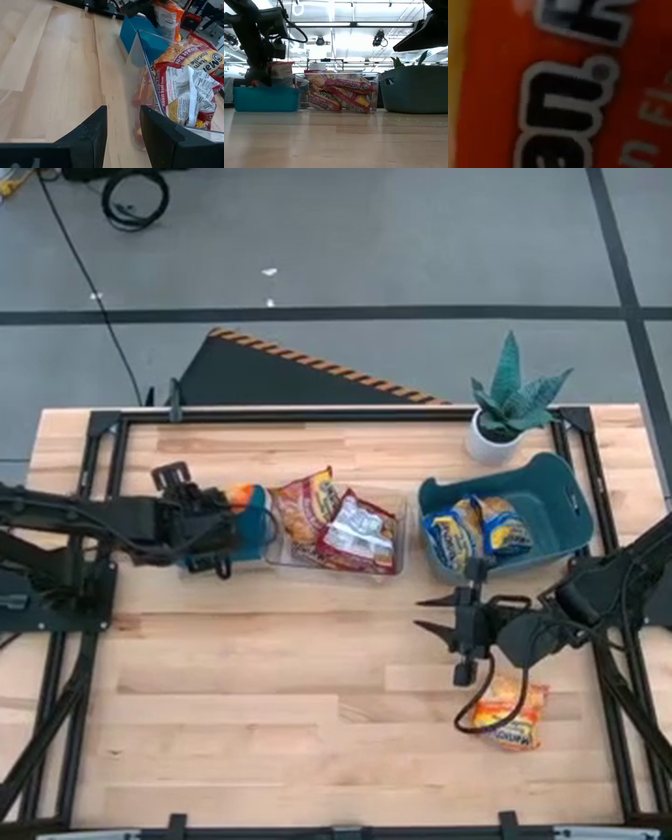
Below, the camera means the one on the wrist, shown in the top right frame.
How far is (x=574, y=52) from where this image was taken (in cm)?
5.1

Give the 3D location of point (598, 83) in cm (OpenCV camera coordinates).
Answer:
(0.6, 0.0, 5.2)

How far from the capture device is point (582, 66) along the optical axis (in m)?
0.051

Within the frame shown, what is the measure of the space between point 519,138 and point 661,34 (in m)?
0.027

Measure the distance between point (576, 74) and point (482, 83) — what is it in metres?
0.014

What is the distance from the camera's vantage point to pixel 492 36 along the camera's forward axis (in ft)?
0.162

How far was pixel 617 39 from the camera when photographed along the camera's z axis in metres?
0.052

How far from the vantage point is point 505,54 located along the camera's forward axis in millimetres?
50

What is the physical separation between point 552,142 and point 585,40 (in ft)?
0.054

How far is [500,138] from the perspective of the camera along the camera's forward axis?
5.0 centimetres

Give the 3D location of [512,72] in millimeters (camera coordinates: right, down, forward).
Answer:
(-7, -2, 50)

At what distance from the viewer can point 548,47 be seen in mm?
51

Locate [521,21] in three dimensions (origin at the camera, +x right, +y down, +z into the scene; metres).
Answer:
(-0.006, -0.009, 0.050)

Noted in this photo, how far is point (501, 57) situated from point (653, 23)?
23 millimetres

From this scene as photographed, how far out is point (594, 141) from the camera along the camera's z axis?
5.2cm

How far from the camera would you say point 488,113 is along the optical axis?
50mm
